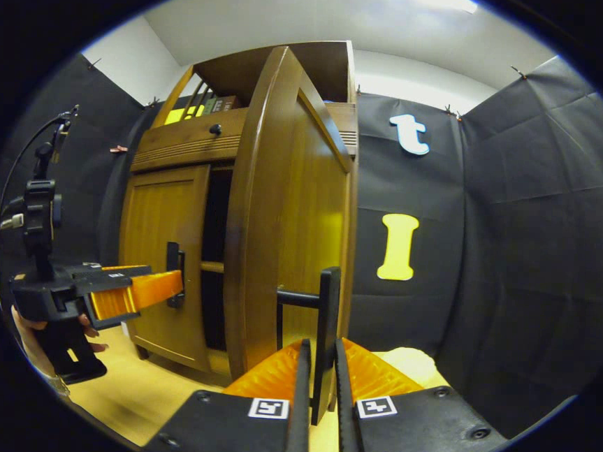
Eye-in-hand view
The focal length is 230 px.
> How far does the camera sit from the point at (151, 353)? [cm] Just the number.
49.8
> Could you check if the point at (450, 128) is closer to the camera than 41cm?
no
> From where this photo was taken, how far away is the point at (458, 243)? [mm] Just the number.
884
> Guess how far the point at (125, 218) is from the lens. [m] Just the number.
0.443
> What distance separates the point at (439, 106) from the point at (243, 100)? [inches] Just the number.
47.4
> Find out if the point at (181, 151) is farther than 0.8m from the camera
no
